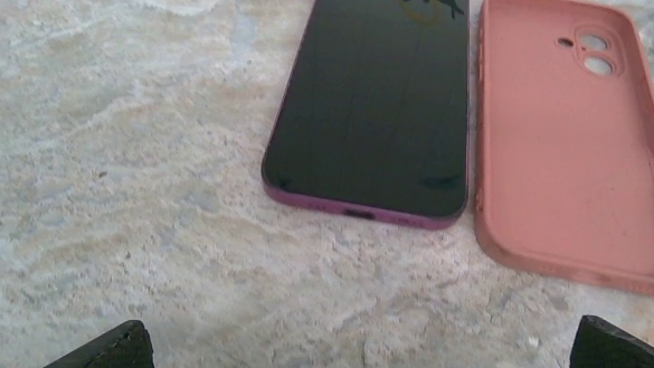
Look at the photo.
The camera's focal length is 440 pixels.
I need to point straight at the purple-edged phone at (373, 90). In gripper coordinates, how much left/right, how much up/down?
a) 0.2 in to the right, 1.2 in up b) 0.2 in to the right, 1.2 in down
a

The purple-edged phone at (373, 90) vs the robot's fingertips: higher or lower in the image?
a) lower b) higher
b

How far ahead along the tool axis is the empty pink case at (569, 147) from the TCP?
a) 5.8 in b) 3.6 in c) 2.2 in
b

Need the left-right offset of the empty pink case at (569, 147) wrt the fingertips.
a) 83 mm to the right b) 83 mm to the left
a

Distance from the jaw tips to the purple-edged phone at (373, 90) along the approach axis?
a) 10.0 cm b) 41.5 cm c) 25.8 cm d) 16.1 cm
a

